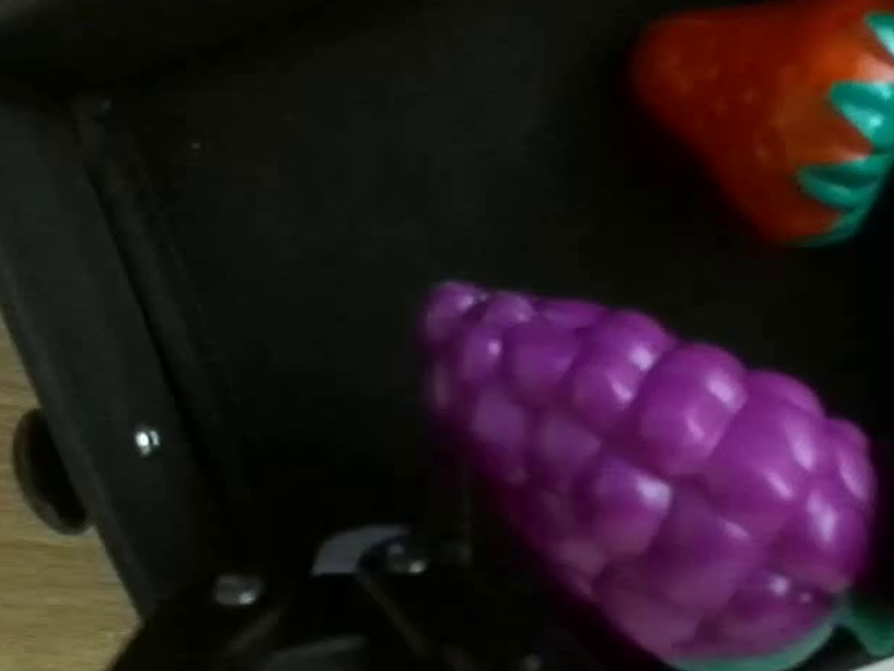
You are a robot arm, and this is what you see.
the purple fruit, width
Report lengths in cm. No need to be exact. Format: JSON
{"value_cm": 4}
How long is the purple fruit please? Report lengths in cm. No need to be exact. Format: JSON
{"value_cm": 7}
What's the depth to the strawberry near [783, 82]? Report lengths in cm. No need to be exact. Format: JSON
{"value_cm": 17}
